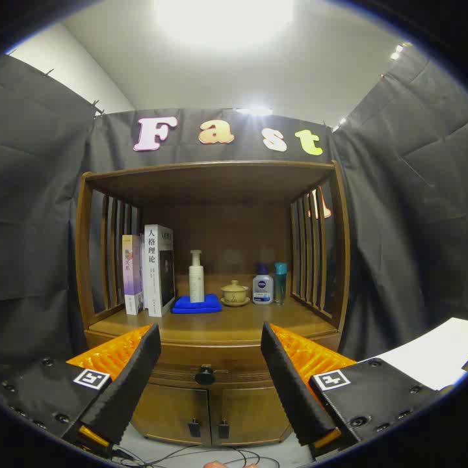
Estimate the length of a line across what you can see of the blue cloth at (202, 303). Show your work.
Real size ≈ 12.4 cm
Edge pixels: (174, 306), (220, 302)
Size in the image = sqrt((220 - 174)^2 + (306 - 302)^2) = 46 px
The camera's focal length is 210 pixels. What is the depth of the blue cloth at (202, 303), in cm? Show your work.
Depth = focal length * real size / size in the image = 210 * 12.4 / 46 = 56.6 cm
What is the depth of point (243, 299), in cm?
59.1
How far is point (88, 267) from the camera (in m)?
0.41
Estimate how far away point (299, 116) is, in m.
1.55
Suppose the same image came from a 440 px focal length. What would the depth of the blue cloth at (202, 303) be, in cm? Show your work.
Depth = focal length * real size / size in the image = 440 * 12.4 / 46 = 118.6 cm
